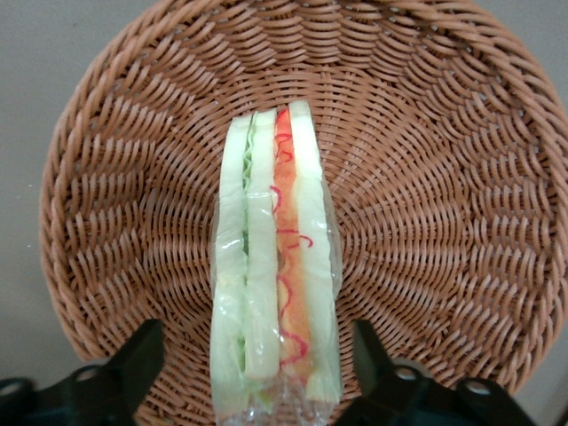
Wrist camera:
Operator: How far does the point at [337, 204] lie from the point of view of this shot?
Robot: 22.1 cm
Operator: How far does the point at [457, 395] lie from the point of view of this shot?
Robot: 9.7 cm
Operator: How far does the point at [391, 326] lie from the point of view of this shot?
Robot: 23.6 cm
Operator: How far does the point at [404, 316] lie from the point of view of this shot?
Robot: 23.6 cm
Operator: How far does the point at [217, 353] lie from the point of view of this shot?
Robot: 12.5 cm
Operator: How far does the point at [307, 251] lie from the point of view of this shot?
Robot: 13.7 cm
